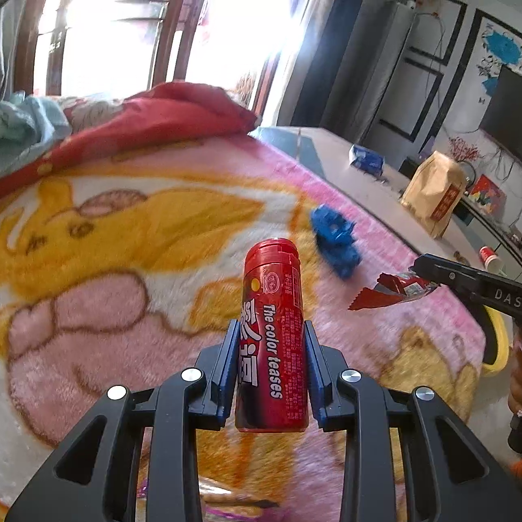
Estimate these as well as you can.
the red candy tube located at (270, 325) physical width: 2.6 centimeters.
